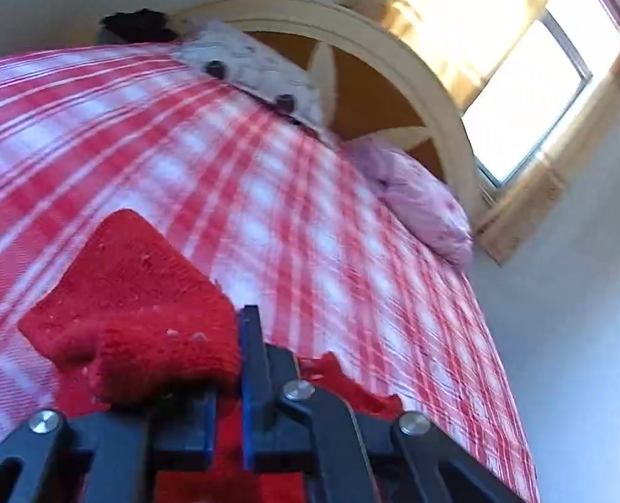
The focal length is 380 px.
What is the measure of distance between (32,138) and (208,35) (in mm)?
954

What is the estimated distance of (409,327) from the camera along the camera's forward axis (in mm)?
774

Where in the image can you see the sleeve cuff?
(143, 325)

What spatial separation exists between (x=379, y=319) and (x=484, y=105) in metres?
1.56

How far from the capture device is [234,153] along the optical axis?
0.77 metres

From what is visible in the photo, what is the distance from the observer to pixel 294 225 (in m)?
0.72

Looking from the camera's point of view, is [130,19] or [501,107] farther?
[501,107]

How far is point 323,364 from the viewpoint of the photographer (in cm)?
45.6

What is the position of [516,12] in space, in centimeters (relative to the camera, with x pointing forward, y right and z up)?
(138.3, 110.3, 111.3)

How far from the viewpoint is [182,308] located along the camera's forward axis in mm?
93

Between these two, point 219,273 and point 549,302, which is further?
point 549,302

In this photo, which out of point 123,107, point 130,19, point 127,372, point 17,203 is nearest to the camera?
point 127,372

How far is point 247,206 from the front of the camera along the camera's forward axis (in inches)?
25.56

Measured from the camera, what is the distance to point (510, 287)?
6.929 ft

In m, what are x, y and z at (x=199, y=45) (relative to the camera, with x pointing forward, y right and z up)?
(1.067, -0.340, 0.683)

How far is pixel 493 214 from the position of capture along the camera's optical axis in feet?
5.98

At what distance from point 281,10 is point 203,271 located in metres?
1.48

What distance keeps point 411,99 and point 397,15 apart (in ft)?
1.31
